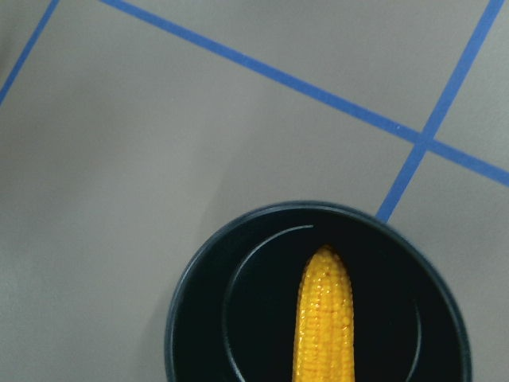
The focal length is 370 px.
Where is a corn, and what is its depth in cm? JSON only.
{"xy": [324, 328], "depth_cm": 24.2}
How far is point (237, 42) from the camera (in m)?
0.34
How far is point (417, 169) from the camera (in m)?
0.29
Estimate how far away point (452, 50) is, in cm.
29.2
